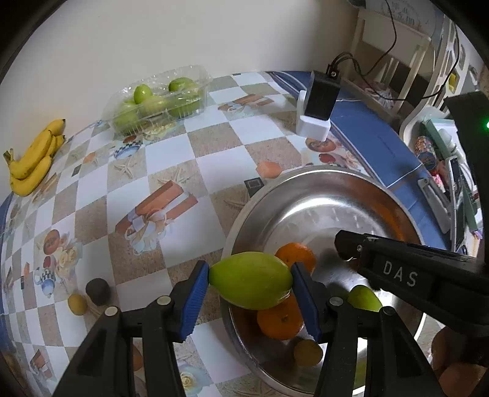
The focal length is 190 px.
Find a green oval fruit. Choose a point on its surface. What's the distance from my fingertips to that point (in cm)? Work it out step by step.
Where the fingertips would meet: pixel (247, 263), depth ≈ 13.1 cm
Green oval fruit: pixel (250, 280), depth ≈ 10.4 cm
Ahead = object depth - fingertip depth = 10.4 - 13.1 = -2.7 cm
Right of the fingertips ≈ 0.2 cm
Down from the fingertips ≈ 0.3 cm
Total distance = √(ahead² + right² + down²) = √((-2.7)² + 0.2² + 0.3²) = 2.7 cm
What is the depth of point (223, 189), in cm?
20.7
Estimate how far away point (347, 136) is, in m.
0.268
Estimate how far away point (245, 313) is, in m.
0.138
